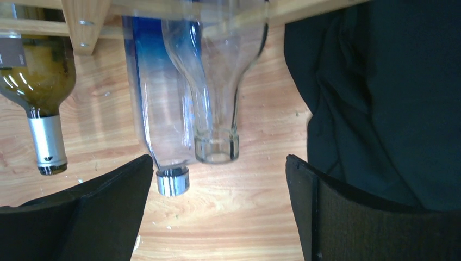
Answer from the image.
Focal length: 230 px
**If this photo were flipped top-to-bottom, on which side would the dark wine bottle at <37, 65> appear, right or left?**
left

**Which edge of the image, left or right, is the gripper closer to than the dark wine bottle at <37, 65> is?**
right

